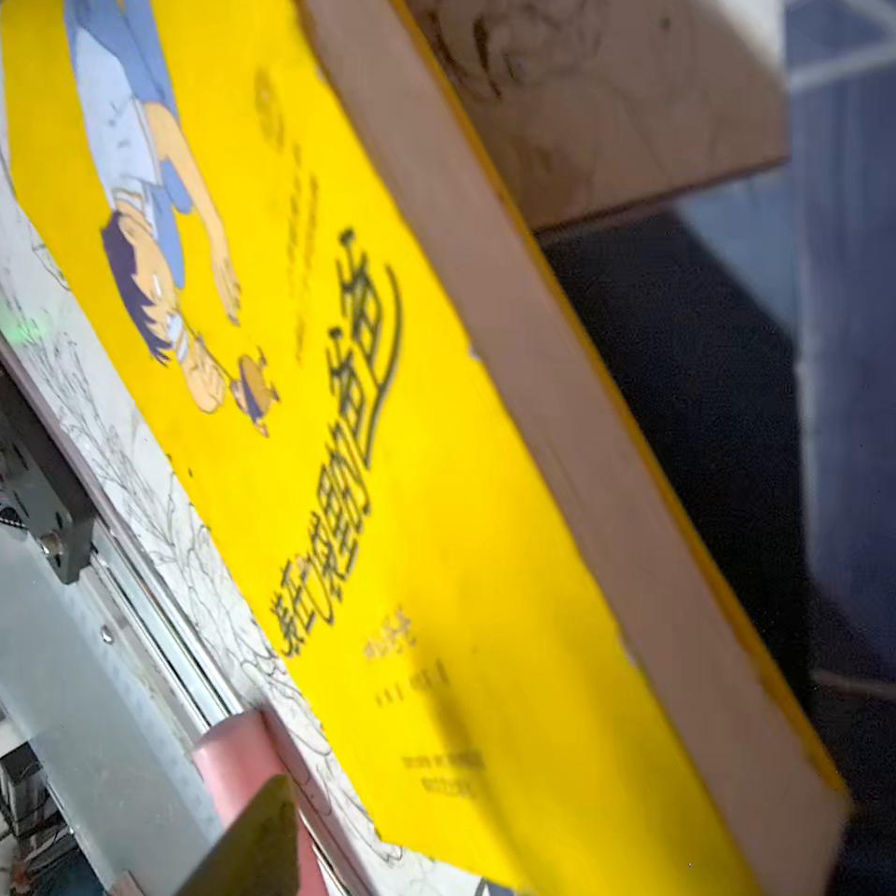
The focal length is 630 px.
the yellow book near (272, 213) distance (gripper tips) - 87 millimetres
